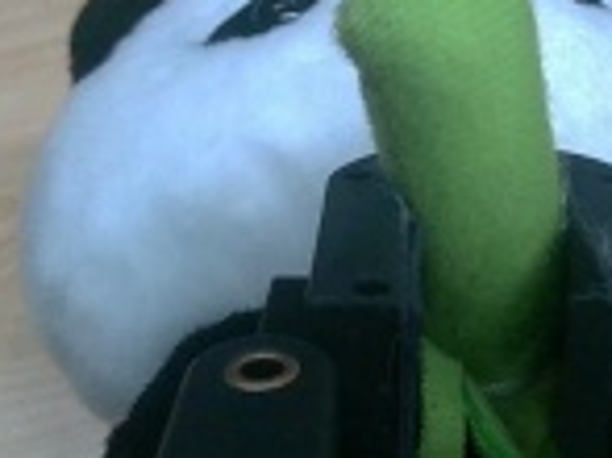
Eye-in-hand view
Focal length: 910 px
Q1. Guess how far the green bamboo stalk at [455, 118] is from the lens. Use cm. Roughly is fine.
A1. 8 cm

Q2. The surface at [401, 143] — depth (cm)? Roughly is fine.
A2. 9 cm

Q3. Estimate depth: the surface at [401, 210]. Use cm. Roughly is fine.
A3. 9 cm

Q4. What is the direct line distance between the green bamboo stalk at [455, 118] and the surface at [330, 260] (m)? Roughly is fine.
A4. 0.02 m

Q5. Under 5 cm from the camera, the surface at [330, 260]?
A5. No

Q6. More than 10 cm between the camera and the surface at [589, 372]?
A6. No

